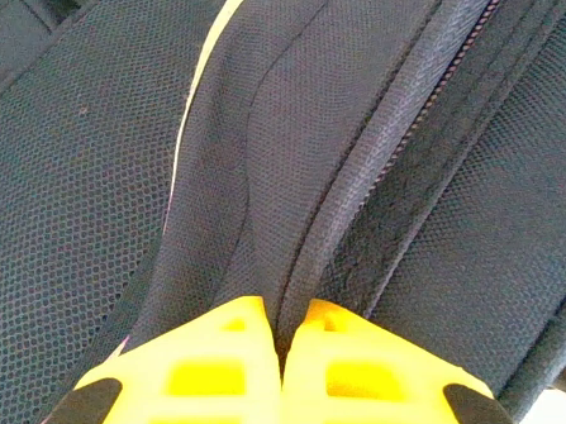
1. How far is the spot at (52,223) from me, looking through this camera? No need to be exact. Spell it out.
One hundred thirty-nine millimetres.
2. How far away does the spot at (261,346) sit from the point where this was shot? No need to be exact. Spell it out.
Seventy-five millimetres.
3. What's the camera depth reading for the spot at (331,176)? No need to be exact. Spell it out.
Eighty-seven millimetres.
4. Please identify which of the spot at (177,98) and the spot at (448,152) is nearest the camera.
The spot at (448,152).
5. Between the spot at (52,223) and the spot at (366,244), what's the distance? No need to be exact. Spell it out.
Ninety-two millimetres.
6. How far off is the spot at (366,244) from whoever took this picture? No need to be exact. Spell it out.
Ninety-six millimetres.
7. I want to know how far the spot at (331,176) is from the spot at (261,346). No need to be exact. Spell it out.
Thirty-one millimetres.
8. Estimate the camera's range to the spot at (522,296). No need to be exact. Spell it out.
Ninety-three millimetres.
